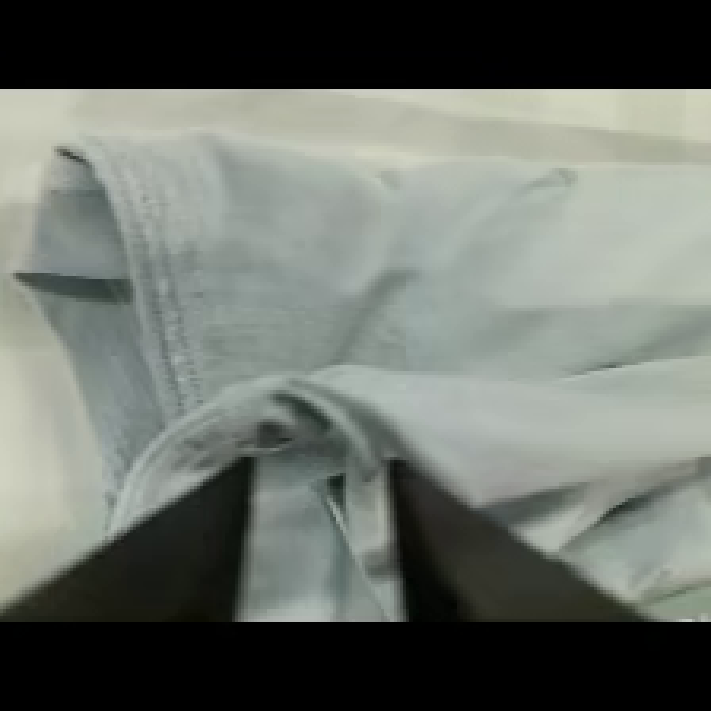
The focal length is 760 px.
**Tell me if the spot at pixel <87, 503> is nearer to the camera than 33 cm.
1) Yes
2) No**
1) Yes

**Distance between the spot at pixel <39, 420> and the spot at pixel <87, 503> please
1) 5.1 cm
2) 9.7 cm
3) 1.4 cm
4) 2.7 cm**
4) 2.7 cm

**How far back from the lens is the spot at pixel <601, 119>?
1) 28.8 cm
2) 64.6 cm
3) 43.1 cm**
1) 28.8 cm

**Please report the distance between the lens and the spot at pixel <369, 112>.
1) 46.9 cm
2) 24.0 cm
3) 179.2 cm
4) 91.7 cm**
2) 24.0 cm

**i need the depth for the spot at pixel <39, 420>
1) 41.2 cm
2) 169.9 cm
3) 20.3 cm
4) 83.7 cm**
3) 20.3 cm

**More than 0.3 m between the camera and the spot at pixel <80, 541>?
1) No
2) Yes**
1) No

